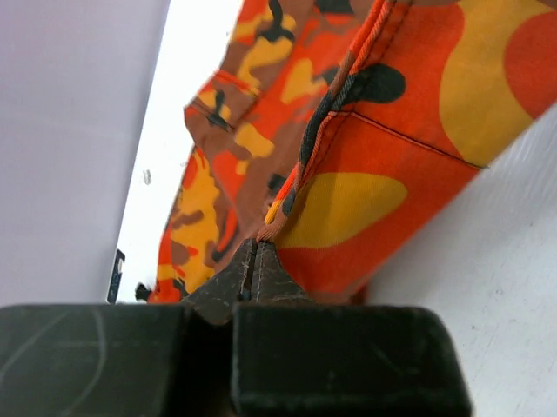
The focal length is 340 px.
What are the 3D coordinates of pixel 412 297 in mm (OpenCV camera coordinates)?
(121, 74, 293)

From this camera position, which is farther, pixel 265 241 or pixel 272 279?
pixel 265 241

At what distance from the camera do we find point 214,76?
460 millimetres

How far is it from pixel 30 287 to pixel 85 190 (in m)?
0.180

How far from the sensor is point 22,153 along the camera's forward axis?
0.486 metres

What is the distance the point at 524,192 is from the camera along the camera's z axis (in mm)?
245

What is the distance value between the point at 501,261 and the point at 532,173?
6.8cm

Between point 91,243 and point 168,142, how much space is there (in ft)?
0.784

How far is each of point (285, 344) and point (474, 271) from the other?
282 millimetres

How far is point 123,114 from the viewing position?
1.883 ft

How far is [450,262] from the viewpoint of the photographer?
10.84 inches

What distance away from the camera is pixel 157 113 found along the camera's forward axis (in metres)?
0.565

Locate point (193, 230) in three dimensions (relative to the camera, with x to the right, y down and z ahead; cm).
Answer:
(-10.9, 2.6, 47.7)

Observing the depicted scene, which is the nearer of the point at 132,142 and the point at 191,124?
the point at 191,124

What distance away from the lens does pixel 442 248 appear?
0.918 ft

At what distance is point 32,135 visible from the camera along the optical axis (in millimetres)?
489

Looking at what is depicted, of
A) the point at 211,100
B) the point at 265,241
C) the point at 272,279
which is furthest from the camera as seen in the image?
the point at 211,100

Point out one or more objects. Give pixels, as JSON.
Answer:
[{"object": "fabric", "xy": [382, 156]}]
